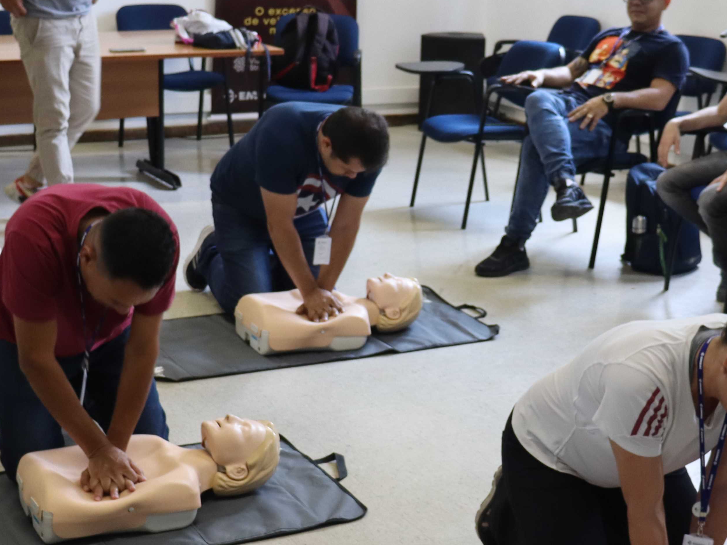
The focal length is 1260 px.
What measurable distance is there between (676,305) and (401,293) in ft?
3.66

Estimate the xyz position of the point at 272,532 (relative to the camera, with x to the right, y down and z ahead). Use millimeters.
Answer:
(-210, 601, 2899)

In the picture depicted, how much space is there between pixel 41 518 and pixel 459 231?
318 centimetres

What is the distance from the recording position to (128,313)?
113 inches

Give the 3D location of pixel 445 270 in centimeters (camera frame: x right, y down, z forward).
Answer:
(33, -1, 508)

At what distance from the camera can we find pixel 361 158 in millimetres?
3462

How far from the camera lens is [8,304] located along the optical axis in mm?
2574

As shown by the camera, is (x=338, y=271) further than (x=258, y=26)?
No

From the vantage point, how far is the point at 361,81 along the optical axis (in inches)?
294

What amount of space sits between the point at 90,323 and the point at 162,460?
37 cm

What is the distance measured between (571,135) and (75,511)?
300 cm

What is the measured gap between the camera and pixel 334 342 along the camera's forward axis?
4.08 m

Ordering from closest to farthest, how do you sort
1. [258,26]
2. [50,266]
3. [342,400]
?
1. [50,266]
2. [342,400]
3. [258,26]

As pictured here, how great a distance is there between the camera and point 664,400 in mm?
2091

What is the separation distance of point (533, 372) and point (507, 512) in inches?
52.2

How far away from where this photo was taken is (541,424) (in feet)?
7.94

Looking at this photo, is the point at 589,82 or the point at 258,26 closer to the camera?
the point at 589,82

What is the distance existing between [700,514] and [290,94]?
180 inches

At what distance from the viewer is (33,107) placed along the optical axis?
19.3 feet

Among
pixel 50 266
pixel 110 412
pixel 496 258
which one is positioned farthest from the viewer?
pixel 496 258

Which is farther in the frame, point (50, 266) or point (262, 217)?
point (262, 217)

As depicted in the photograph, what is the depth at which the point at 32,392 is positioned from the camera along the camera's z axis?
2.95 meters

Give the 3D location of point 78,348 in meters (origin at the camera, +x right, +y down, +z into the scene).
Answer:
(-0.65, 0.17, 2.86)
